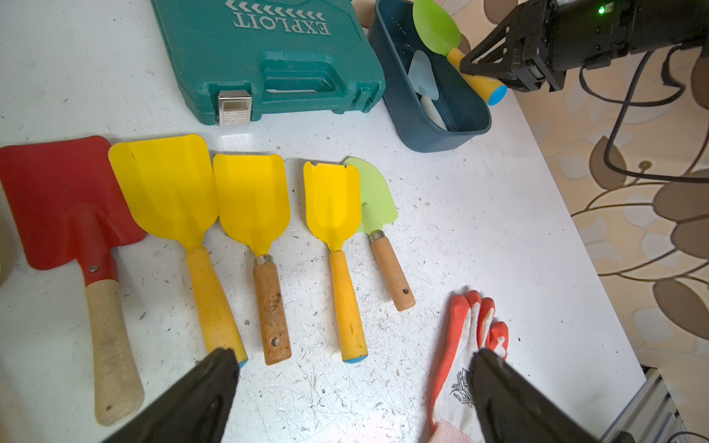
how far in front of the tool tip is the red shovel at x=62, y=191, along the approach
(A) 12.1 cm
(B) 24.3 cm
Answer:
(A) 12.1 cm
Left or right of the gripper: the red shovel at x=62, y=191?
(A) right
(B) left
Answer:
(B) left
